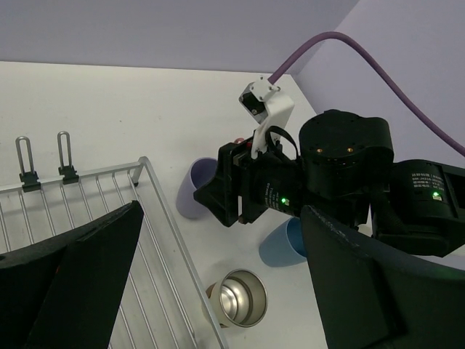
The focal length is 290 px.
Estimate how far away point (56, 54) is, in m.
0.53
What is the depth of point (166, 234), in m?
0.48
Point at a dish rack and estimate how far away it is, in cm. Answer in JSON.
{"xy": [165, 312], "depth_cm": 41.7}
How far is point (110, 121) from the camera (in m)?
0.54
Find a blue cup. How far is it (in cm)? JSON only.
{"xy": [281, 250], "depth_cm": 48.3}
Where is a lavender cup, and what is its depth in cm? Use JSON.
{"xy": [202, 169], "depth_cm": 47.8}
